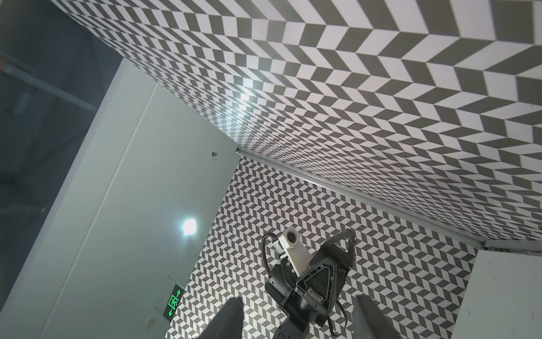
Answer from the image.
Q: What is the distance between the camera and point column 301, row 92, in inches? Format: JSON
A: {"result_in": 11.5}
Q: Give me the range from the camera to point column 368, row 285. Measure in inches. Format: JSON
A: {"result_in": 25.6}
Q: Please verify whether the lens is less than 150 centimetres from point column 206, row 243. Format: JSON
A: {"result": true}
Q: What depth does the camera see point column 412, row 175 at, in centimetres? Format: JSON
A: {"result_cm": 38.7}
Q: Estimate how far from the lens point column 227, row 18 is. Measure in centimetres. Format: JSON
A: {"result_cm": 21.3}
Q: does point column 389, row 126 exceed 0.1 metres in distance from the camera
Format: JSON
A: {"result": true}
